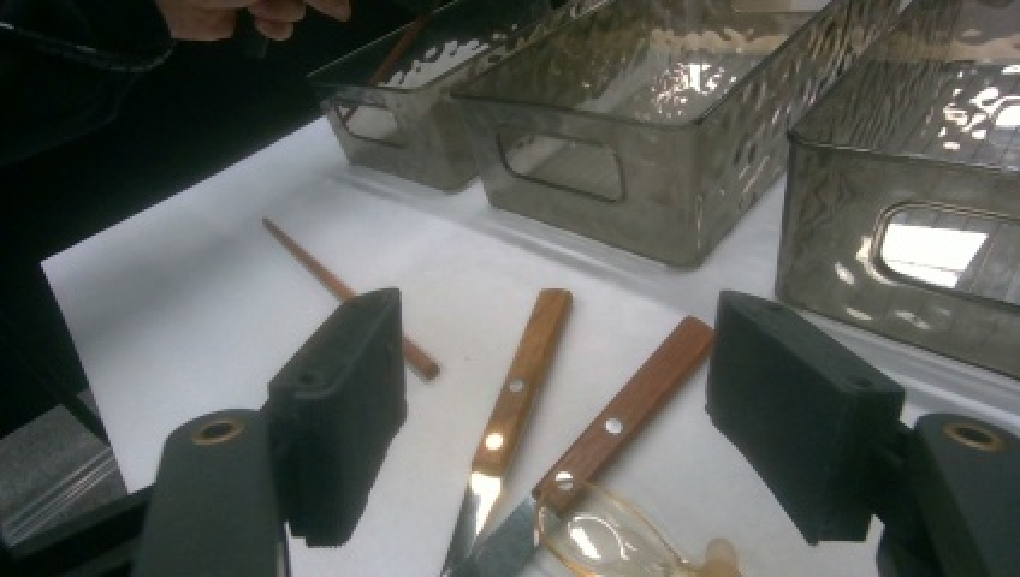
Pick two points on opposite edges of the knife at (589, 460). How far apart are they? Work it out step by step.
Physical span ≈ 1.3 cm
Opposite edges: (572, 444), (600, 470)
Span in pixels = √((600 − 572)² + (470 − 444)²) = 38 px
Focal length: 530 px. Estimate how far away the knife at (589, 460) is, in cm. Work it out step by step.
Distance = focal length × physical span ÷ span in pixels = 530 × 1.3 ÷ 38 = 18.1 cm
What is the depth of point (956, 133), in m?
0.280
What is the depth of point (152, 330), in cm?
33.2
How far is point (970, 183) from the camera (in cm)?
14.6
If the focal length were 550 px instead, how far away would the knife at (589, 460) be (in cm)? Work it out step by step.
Distance = focal length × physical span ÷ span in pixels = 550 × 1.3 ÷ 38 = 18.8 cm
